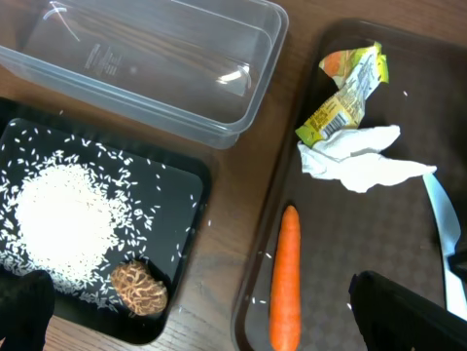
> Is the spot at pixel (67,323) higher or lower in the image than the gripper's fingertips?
lower
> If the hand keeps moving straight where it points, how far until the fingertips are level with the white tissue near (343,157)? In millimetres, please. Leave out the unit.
232
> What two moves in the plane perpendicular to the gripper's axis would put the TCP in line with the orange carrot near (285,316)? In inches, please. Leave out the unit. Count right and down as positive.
(+3.1, +7.1)
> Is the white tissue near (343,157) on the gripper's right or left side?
right
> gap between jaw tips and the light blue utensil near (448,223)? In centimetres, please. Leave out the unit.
36.0
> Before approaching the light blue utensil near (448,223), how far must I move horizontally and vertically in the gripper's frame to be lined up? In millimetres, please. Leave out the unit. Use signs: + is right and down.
(+263, +123)
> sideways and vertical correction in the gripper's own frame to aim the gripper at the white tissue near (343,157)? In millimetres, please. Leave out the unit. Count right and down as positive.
(+144, +54)
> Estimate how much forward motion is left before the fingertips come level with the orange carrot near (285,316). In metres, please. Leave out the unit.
0.141
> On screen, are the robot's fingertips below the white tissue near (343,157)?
yes
